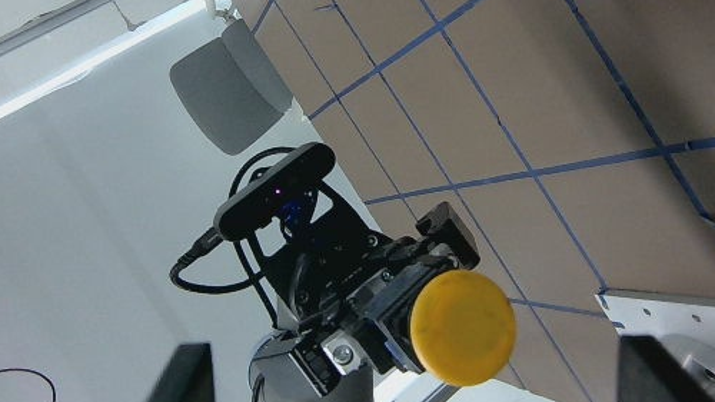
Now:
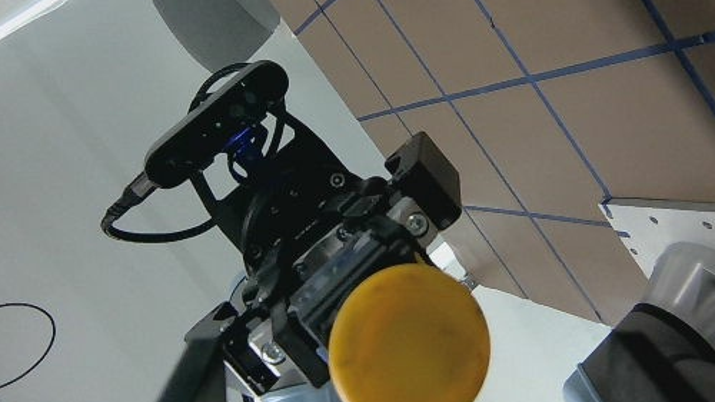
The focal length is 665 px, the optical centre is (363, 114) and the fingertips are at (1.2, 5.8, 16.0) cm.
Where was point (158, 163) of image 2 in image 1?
[227, 221]
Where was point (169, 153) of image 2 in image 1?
[236, 214]
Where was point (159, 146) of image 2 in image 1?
[229, 207]
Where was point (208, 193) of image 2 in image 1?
[259, 251]
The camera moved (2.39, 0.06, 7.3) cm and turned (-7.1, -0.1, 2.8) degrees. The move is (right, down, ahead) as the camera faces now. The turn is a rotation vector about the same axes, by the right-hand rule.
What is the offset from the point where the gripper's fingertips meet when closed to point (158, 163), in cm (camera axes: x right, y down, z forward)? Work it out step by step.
Match in image 1: (227, 221)
Lens distortion: small
With the camera's turn undone = (227, 221) rotated by (7.1, 0.1, -2.8) degrees = (233, 144)
Parallax in x = 233 - 158 = 75 px
Pixels from centre = 233 - 363 = -130 px
Depth = (focal length * move right - pixels from centre * move ahead) / parallax = (665 * 2.39 - (-130) * 7.3) / 75 = (1589.35 - (-949)) / 75 = 2538.35 / 75 = 33.8 cm
Right of the camera = (x - centre x) * depth / focal length = (158 - 363) * 33.8 / 665 = -10.4 cm
Down from the camera = (y - centre y) * depth / focal length = (163 - 114) * 33.8 / 665 = 2.5 cm
From the fingertips = (right, down, depth) - fingertips = (-10.4, 2.5, 33.8) - (1.2, 5.8, 16.0) = (-11.6, -3.3, 17.8) cm
Between the fingers? no
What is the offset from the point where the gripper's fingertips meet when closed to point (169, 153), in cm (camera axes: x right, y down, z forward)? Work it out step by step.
Match in image 1: (236, 214)
Lens distortion: small
With the camera's turn undone = (236, 214) rotated by (7.1, 0.1, -2.8) degrees = (242, 137)
Parallax in x = 242 - 169 = 73 px
Pixels from centre = 242 - 363 = -121 px
Depth = (focal length * move right - pixels from centre * move ahead) / parallax = (665 * 2.39 - (-121) * 7.3) / 73 = (1589.35 - (-883.3)) / 73 = 2472.65 / 73 = 33.9 cm
Right of the camera = (x - centre x) * depth / focal length = (169 - 363) * 33.9 / 665 = -9.9 cm
Down from the camera = (y - centre y) * depth / focal length = (153 - 114) * 33.9 / 665 = 2.0 cm
From the fingertips = (right, down, depth) - fingertips = (-9.9, 2.0, 33.9) - (1.2, 5.8, 16.0) = (-11.1, -3.8, 17.9) cm
Between the fingers? no
